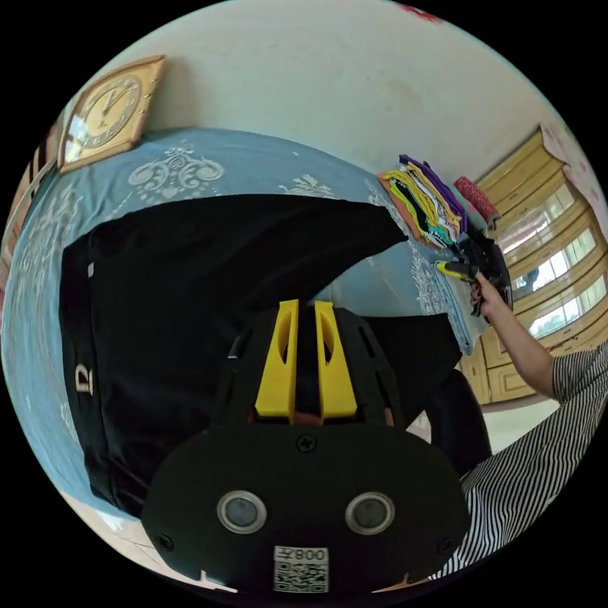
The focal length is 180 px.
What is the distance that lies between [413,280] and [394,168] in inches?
28.47

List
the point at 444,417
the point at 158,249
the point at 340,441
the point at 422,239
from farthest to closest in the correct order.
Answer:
the point at 422,239, the point at 444,417, the point at 158,249, the point at 340,441

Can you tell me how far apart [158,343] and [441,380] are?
586 mm

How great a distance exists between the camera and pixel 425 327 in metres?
0.41

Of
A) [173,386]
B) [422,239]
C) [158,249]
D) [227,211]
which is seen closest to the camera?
[173,386]

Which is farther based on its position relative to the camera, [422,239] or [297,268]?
[422,239]

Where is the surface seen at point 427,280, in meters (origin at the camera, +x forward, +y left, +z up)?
(0.524, -0.422, 0.094)

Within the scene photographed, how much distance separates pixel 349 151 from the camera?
599 millimetres

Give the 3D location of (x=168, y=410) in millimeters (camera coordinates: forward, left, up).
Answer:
(148, 157, -117)

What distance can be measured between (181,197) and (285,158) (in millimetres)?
353

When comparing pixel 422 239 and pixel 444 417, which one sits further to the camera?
pixel 422 239

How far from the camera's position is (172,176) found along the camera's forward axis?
0.26 meters

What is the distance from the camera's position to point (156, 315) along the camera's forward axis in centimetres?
17.3

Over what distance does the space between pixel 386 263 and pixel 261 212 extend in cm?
33.0

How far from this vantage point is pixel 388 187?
2.181 feet

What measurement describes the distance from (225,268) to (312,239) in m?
0.18

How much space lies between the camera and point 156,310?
0.17 meters

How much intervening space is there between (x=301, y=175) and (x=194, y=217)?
34.9cm

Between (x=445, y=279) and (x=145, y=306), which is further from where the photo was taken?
(x=445, y=279)

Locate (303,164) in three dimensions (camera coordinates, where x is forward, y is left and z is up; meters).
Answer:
(0.457, 0.006, 0.453)

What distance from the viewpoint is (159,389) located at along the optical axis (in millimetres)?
150

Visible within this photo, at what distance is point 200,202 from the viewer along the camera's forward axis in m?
0.25

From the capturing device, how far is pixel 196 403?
167 millimetres
